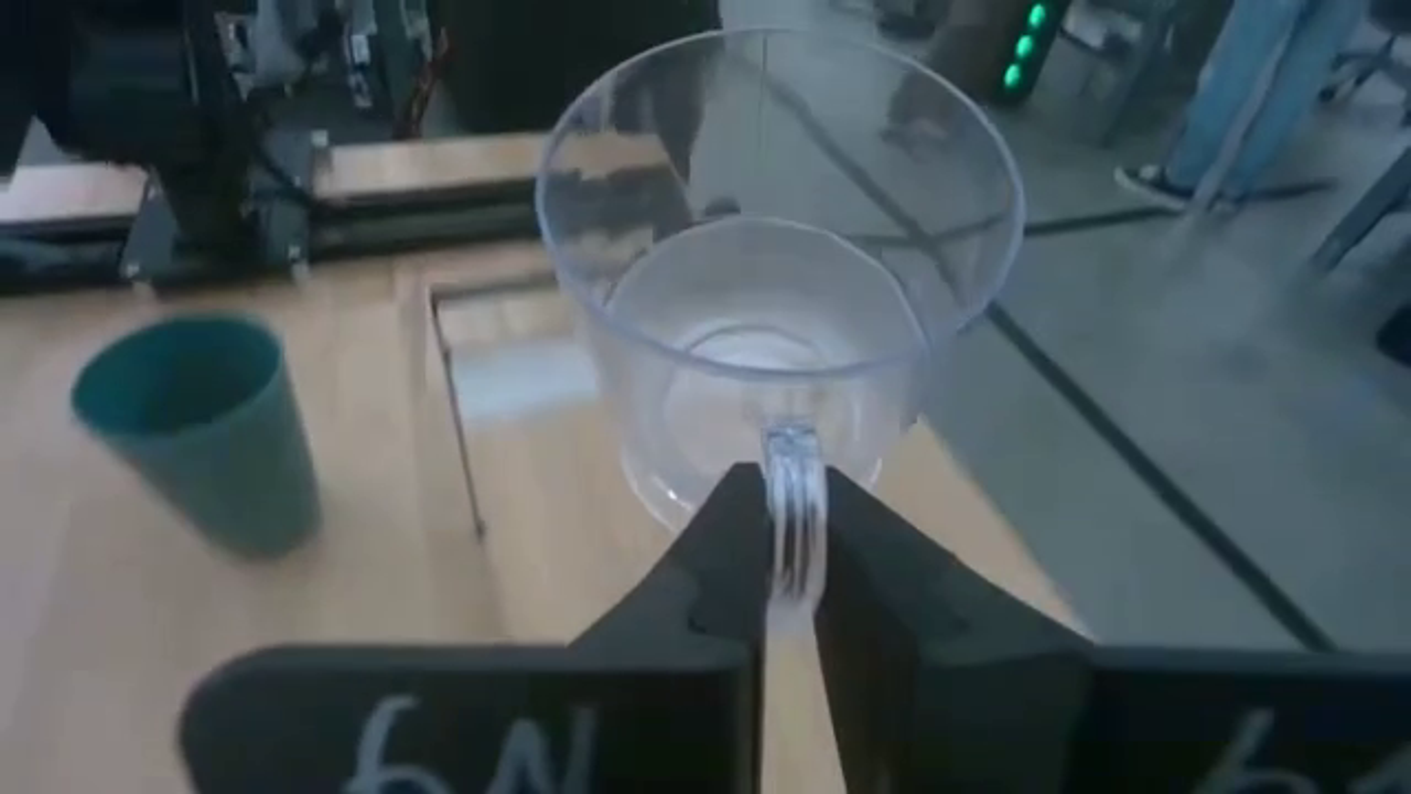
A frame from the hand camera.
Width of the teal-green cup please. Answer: 85 millimeters
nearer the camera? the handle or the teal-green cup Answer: the handle
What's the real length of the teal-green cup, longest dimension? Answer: 126 millimeters
